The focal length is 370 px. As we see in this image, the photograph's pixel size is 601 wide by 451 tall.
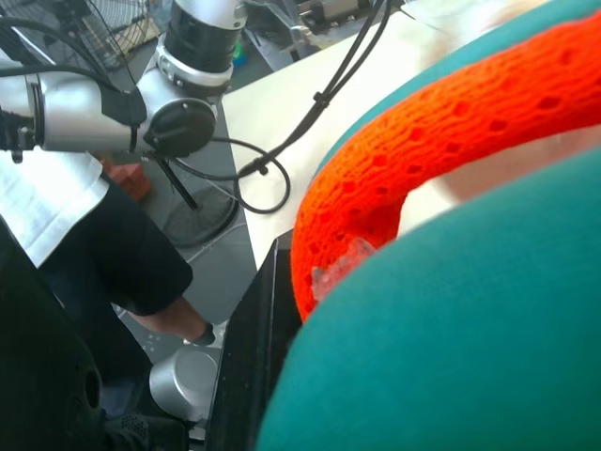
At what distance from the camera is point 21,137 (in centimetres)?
27.2

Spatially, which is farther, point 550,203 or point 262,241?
point 262,241

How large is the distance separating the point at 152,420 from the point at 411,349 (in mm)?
403

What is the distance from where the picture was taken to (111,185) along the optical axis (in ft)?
2.08

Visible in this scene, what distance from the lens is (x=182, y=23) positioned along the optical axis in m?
0.27

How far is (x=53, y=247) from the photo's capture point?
0.54 metres

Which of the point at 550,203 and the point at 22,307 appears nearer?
the point at 550,203

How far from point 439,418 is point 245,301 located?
4.2 centimetres

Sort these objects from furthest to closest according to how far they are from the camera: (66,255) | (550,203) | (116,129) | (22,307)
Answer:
(66,255)
(116,129)
(22,307)
(550,203)

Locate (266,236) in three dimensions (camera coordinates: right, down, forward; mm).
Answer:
(-29, 11, 363)

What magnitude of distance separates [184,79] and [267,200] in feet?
0.51

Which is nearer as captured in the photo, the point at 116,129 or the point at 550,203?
the point at 550,203

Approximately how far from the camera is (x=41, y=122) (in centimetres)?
27.5

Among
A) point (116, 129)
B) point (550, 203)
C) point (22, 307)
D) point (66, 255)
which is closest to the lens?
point (550, 203)

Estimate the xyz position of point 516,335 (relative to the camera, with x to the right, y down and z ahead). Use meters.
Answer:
(0.027, 0.013, 0.044)

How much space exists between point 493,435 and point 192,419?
1.418ft

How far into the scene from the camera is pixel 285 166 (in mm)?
438

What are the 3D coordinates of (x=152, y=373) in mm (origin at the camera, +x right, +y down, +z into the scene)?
(-168, 175, 432)

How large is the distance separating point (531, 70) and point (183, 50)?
28.8cm

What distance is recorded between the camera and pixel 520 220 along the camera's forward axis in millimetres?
47

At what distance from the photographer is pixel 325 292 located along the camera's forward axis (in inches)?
2.54

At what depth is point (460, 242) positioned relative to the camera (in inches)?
1.93
